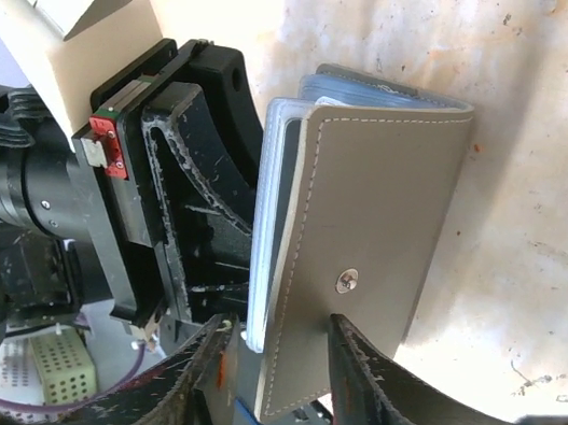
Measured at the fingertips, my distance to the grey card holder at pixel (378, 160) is 5.9cm.
